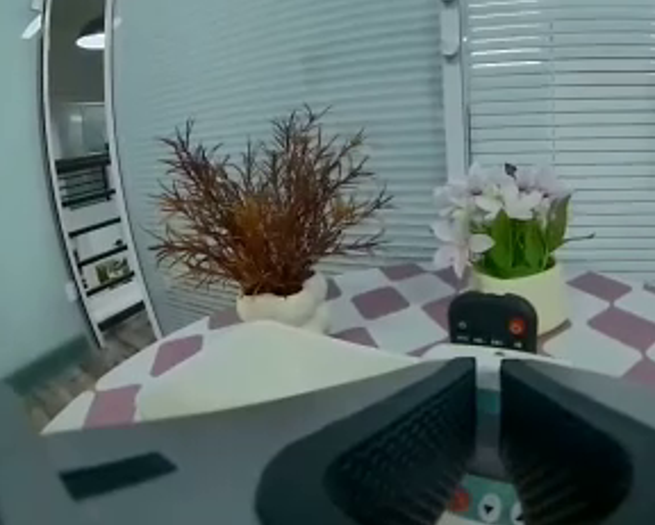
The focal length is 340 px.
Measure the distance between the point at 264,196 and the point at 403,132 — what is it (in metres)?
0.357

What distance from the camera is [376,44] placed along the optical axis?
1.907 feet

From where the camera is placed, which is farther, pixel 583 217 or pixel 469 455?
pixel 583 217

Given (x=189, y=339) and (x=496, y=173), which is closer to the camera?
(x=496, y=173)

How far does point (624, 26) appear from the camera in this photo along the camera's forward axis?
31.9 cm

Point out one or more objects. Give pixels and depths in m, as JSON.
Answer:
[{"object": "remote control", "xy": [492, 323], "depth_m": 0.157}]

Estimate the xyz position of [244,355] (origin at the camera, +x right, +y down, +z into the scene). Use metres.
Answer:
(-0.065, 0.071, 0.289)

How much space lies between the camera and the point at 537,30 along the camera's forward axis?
1.334 feet

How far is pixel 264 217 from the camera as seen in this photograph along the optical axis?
369 millimetres

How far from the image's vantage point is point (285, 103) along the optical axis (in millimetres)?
737

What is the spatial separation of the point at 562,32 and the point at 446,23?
0.208 metres

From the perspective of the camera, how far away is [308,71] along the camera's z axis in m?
0.680

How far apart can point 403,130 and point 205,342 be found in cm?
47.6

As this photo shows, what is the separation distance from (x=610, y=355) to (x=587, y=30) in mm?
512

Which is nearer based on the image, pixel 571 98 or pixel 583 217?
pixel 571 98

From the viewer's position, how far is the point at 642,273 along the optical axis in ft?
1.454

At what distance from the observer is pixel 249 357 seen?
0.289 meters

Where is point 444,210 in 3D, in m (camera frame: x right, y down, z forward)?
(0.128, -0.057, 0.370)
